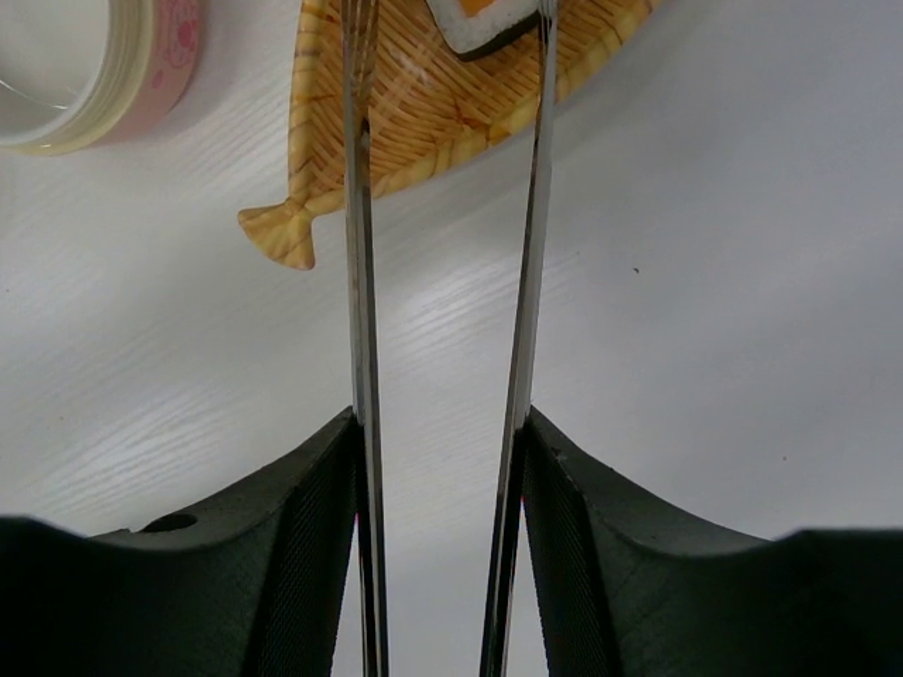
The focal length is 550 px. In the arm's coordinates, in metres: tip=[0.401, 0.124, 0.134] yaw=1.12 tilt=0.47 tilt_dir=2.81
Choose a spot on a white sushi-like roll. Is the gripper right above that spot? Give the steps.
White sushi-like roll: at (471, 35)
Where the gripper would land: (455, 286)
Gap right in the image ≈ 0.005 m
Gap up in the image ≈ 0.100 m
Image right, in the arm's axes = (cos(yaw), sin(yaw)) = (cos(1.12), sin(1.12)) = (0.436, 0.900)
Image up, in the arm's axes = (-sin(yaw), cos(yaw)) = (-0.900, 0.436)
Move = gap right × image right + gap up × image up = 0.005 × (0.436, 0.900) + 0.100 × (-0.900, 0.436) = (-0.088, 0.048) m
Goal = tip + move = (0.401, 0.124) + (-0.088, 0.048) = (0.313, 0.172) m
Distance to move = √((-0.088)² + 0.048²) = 0.100 m
Lined up (within 0.02 m)? 0.100 ≥ 0.02, so no
